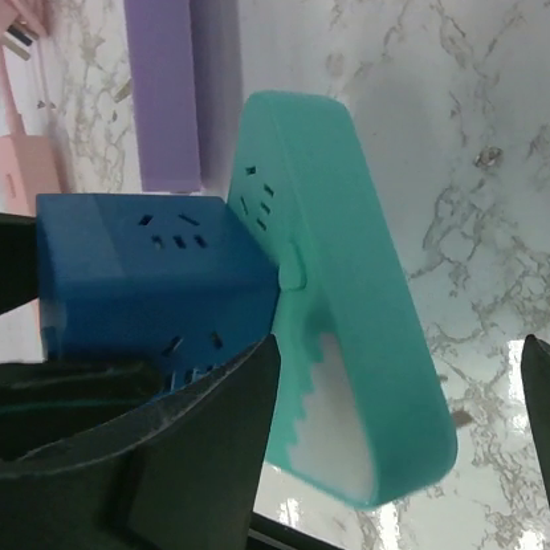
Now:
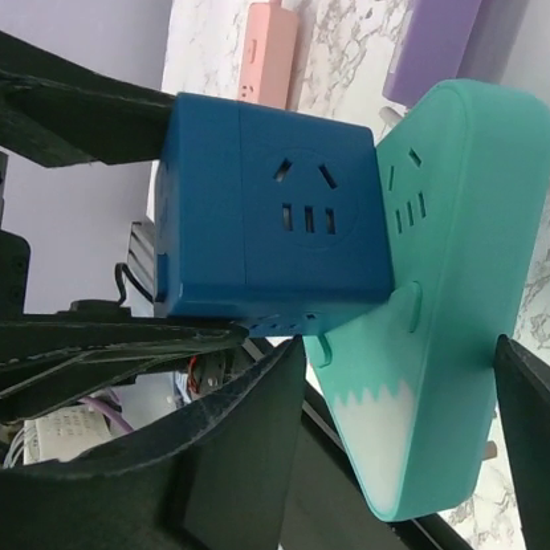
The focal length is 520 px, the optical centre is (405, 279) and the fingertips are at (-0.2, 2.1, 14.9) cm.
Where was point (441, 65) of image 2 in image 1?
[182, 144]
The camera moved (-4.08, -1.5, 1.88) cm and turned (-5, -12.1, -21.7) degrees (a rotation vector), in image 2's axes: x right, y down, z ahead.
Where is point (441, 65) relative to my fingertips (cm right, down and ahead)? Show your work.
In image 1: (182, 144)
Lens distortion: small
With the camera's turn undone = (182, 144) rotated by (5, 12.1, 21.7) degrees = (366, 52)
Shift in x = 366 − 441 = -75 px
Pixels from centre = 366 − 405 = -39 px
Depth = (focal length × move right − pixels from centre × move ahead) ÷ shift = (520 × (-4.08) − (-39) × 1.88) ÷ (-75) = (-2121.6 − (-73.32)) ÷ (-75) = -2048.28 ÷ (-75) = 27.3 cm
Right of the camera = (x − centre x) × depth ÷ focal length = (441 − 405) × 27.3 ÷ 520 = 1.9 cm
Down from the camera = (y − centre y) × depth ÷ focal length = (65 − 279) × 27.3 ÷ 520 = -11.2 cm
From the fingertips = (right, down, depth) − fingertips = (1.9, -11.2, 27.3) − (-0.2, 2.1, 14.9) = (2.1, -13.3, 12.4) cm
Is that point where the fingertips would close? no
